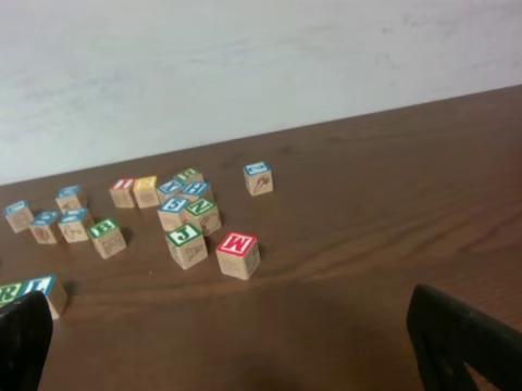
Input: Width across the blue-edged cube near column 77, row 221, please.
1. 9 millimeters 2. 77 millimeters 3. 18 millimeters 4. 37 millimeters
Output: 4. 37 millimeters
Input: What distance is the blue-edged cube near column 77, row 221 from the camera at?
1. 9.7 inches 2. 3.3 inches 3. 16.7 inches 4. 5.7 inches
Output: 3. 16.7 inches
